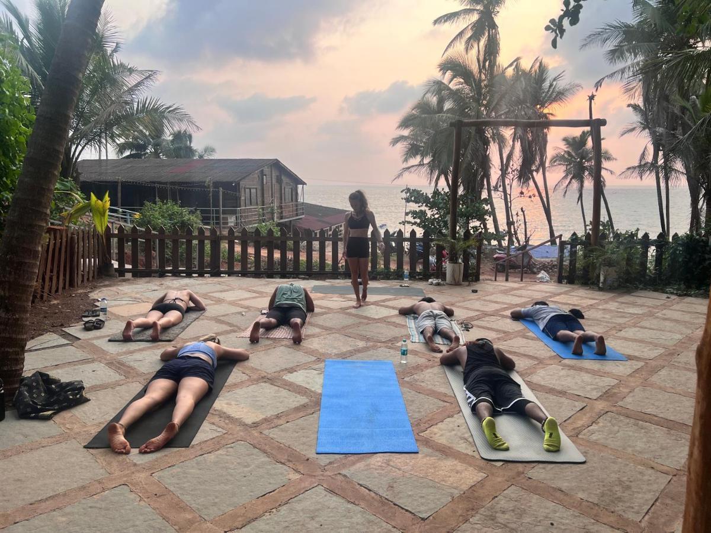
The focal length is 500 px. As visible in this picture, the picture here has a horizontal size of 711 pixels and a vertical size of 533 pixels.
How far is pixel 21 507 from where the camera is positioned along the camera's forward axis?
2492 mm

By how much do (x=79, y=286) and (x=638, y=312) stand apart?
30.0 feet

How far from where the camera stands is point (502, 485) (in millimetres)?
2828

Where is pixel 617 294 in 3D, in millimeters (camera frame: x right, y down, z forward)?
(4756, 512, 9000)

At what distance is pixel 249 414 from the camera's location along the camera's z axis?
12.2 ft

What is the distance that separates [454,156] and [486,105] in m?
21.7

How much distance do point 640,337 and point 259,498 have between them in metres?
5.39

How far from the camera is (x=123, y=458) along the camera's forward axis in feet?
9.87

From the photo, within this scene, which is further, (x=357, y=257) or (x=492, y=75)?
(x=492, y=75)

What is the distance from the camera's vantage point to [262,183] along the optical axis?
33375 millimetres

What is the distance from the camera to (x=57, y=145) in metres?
3.63

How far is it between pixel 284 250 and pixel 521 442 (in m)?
7.68

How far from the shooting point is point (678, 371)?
489cm

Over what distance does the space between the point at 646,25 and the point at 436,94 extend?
39.6 feet

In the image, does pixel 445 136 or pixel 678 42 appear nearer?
pixel 678 42

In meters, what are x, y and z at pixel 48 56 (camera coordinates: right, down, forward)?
(-9.78, -6.70, 15.79)

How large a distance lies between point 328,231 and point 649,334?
35.9 meters

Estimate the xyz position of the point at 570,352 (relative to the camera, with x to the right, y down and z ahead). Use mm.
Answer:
(2376, 951, 5461)

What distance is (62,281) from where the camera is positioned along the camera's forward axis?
795 centimetres

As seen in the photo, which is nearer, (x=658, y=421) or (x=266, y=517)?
(x=266, y=517)

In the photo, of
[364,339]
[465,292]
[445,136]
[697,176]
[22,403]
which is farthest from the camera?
[445,136]

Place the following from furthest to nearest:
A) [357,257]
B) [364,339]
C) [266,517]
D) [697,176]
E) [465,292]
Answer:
[697,176]
[465,292]
[357,257]
[364,339]
[266,517]

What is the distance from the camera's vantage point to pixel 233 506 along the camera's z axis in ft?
8.40
